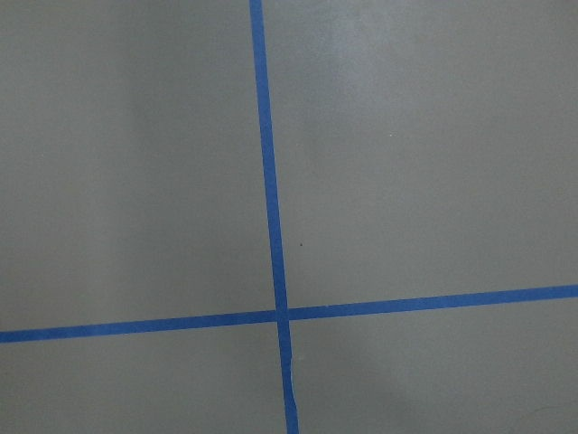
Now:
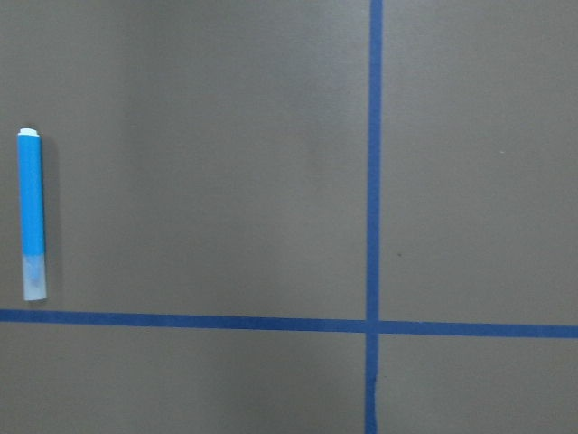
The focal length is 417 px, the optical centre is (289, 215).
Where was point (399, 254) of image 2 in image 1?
[300, 245]
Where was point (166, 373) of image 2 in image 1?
[101, 375]
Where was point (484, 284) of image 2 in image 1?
[383, 264]
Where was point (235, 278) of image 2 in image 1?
[152, 283]
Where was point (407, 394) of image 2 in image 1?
[322, 375]
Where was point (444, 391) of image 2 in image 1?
[356, 369]
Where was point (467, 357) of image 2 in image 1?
[374, 335]
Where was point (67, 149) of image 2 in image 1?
out of view
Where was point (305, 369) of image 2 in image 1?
[225, 360]
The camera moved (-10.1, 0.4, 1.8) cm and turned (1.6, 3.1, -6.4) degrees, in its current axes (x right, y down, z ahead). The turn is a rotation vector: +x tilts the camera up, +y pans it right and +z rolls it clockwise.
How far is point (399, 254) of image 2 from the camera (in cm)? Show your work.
Same point in image 1: (300, 245)
Lens distortion: small
With the camera's turn undone = (300, 245) rotated by (-1.6, -3.1, 6.4) degrees = (273, 257)
Shift in x = 273 - 399 = -126 px
Pixels from centre = 273 - 289 = -16 px
Depth = (focal length * move right - pixels from centre * move ahead) / shift = (417 * (-10.1) - (-16) * 1.8) / (-126) = (-4211.7 - (-28.8)) / (-126) = -4182.9 / (-126) = 33.2 cm
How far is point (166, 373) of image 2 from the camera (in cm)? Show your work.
Same point in image 1: (101, 375)
Lens distortion: small
With the camera's turn undone = (101, 375) rotated by (-1.6, -3.1, 6.4) degrees = (53, 369)
Shift in x = 53 - 166 = -113 px
Pixels from centre = 53 - 289 = -236 px
Depth = (focal length * move right - pixels from centre * move ahead) / shift = (417 * (-10.1) - (-236) * 1.8) / (-113) = (-4211.7 - (-424.8)) / (-113) = -3786.9 / (-113) = 33.5 cm
